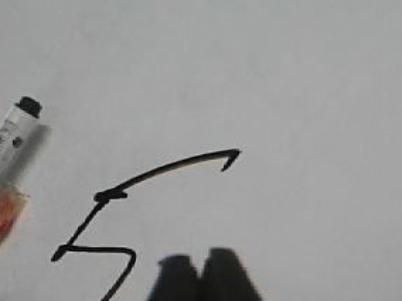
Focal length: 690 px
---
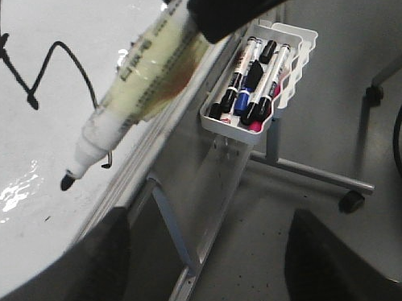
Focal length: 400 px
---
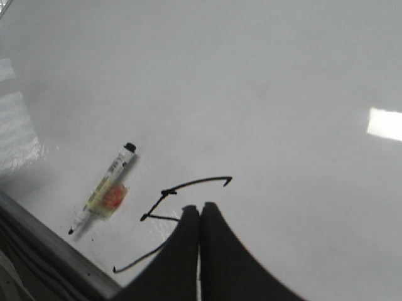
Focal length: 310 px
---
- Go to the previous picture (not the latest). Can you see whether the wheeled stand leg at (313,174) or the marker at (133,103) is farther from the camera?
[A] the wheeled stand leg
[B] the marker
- [A]
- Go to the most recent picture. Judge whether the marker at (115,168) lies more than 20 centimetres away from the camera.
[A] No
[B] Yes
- [B]
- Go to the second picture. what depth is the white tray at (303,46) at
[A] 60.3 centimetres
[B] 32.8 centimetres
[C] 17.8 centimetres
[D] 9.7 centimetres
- [A]
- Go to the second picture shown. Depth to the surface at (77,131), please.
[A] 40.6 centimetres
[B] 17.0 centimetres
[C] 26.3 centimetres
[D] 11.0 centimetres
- [C]
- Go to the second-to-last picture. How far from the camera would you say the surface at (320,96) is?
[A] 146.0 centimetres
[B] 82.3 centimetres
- [A]
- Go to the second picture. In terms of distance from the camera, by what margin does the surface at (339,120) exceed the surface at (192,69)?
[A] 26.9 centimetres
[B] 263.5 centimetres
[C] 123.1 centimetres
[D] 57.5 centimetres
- [C]
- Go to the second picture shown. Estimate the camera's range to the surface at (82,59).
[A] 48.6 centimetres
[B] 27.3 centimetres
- [B]
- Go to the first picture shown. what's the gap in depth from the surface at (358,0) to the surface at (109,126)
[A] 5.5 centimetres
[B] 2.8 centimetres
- [A]
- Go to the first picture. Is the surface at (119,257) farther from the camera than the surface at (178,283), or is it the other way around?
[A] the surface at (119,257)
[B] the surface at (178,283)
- [A]
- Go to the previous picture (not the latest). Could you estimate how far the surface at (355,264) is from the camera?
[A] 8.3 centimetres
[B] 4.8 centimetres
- [A]
